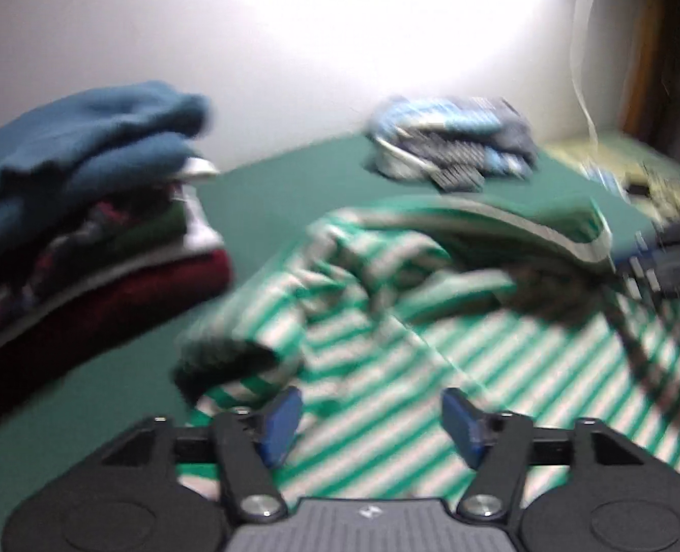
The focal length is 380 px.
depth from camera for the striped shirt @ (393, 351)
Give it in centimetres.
Around 22.8 cm.
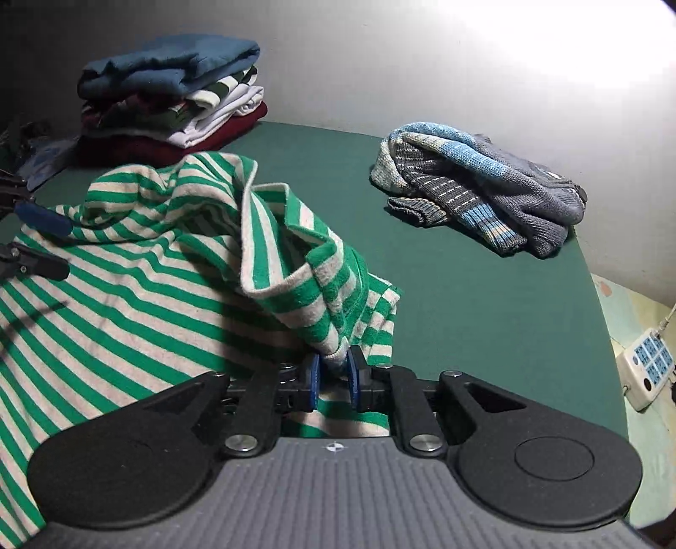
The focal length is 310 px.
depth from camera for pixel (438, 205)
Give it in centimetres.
Around 29.4 cm.
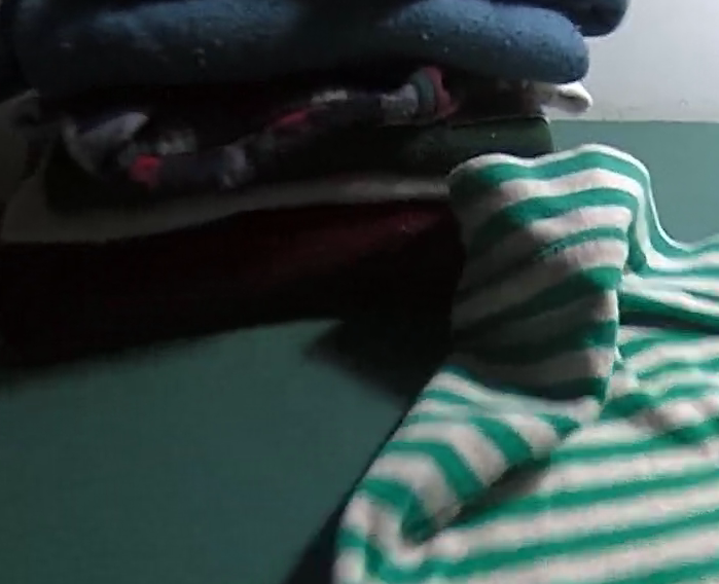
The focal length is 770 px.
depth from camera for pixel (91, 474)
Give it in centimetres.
Around 26.4 cm.
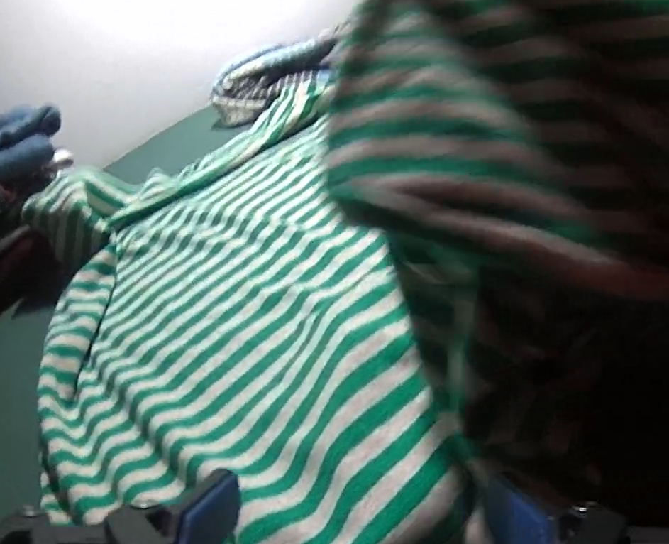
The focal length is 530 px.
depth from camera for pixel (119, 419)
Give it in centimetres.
Around 28.8 cm.
